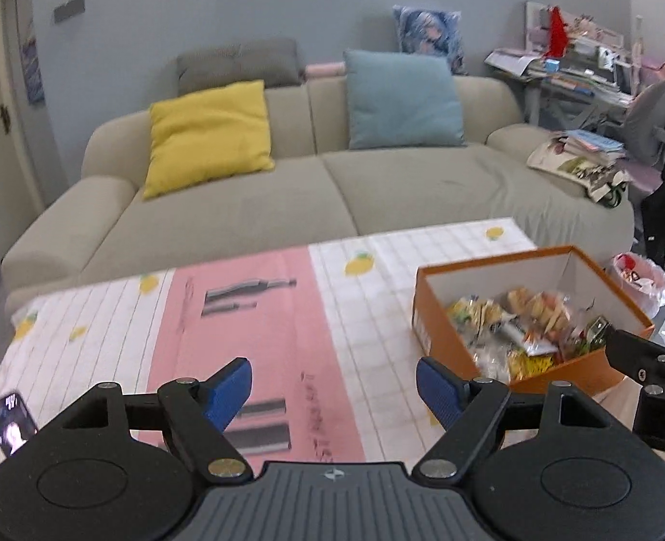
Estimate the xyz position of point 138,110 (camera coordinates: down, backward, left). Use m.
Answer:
(-0.708, -1.301, 0.849)

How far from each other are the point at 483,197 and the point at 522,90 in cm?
103.4

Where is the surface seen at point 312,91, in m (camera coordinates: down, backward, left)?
(-0.700, -1.284, 0.077)

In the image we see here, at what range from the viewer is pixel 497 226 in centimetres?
78.2

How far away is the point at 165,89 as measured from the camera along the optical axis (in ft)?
4.22

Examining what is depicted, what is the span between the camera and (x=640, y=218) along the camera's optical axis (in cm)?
102.4

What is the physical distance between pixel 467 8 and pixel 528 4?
0.38 metres

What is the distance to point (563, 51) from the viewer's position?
4.156 ft

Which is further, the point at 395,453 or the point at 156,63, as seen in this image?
the point at 156,63

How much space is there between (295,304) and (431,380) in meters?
0.49

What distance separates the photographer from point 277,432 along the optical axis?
0.41 meters

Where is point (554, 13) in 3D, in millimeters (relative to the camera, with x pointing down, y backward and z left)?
(-1295, -1188, -1108)

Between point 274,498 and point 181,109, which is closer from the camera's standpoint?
point 274,498

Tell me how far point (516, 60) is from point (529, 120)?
0.32 meters

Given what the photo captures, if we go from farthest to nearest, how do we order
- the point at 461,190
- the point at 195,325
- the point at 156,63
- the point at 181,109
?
the point at 156,63
the point at 181,109
the point at 461,190
the point at 195,325

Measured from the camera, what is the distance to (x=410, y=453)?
1.213 feet

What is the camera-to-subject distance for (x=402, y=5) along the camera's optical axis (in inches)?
49.34

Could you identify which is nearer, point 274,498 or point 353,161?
point 274,498

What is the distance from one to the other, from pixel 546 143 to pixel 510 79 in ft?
1.70

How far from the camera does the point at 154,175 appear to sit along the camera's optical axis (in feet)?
3.45

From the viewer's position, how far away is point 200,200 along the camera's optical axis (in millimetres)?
974

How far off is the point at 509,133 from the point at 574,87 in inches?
14.49

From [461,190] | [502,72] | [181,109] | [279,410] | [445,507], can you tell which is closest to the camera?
[445,507]
